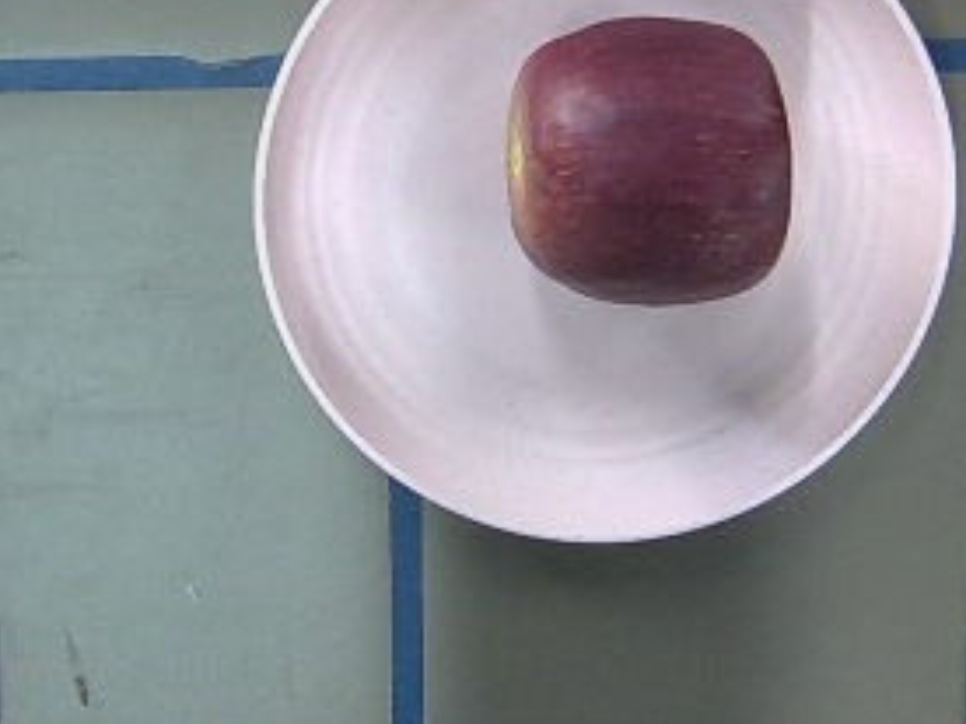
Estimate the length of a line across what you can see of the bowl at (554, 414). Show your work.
True size ≈ 19.7 cm
Edges: (257, 195), (953, 195)
Apparent size = 953 - 257 = 696 px
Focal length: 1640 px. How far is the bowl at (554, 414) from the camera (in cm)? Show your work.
Distance from the camera = focal length × true size / apparent size = 1640 × 19.7 / 696 = 46.4 cm
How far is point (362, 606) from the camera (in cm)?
50.9
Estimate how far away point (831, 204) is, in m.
0.480
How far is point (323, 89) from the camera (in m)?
0.468
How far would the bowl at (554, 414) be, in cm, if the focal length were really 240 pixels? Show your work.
Distance from the camera = focal length × true size / apparent size = 240 × 19.7 / 696 = 6.8 cm
